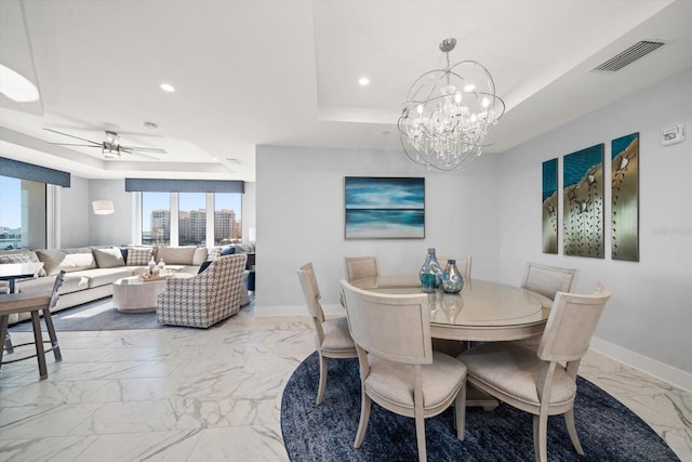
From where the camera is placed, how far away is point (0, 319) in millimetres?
2148

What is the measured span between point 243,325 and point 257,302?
43 centimetres

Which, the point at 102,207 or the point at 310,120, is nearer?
the point at 310,120

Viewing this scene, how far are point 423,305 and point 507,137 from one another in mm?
3339

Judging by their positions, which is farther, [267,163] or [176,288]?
[267,163]

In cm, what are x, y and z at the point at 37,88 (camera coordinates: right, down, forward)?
(-221, -102, 187)

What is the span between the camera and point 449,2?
164 cm

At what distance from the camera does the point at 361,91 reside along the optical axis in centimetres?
270

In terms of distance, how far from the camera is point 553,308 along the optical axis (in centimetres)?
124

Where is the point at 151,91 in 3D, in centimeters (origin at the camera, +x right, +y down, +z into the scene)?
(-174, -125, 234)

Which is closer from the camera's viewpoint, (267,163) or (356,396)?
(356,396)

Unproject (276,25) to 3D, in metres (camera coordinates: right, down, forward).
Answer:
(-0.43, -1.26, 1.59)

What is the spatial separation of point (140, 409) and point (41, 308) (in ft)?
4.76

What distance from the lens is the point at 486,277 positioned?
13.5ft

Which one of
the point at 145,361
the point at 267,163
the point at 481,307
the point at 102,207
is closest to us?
the point at 481,307

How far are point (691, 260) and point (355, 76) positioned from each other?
10.2ft

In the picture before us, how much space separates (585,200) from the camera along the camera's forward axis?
2.75 m

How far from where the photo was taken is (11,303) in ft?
6.93

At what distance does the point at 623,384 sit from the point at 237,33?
3.80 m

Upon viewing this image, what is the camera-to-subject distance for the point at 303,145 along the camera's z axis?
382cm

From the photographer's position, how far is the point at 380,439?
1.50m

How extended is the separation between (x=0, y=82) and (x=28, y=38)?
421mm

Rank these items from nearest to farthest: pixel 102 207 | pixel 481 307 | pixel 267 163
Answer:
1. pixel 481 307
2. pixel 267 163
3. pixel 102 207
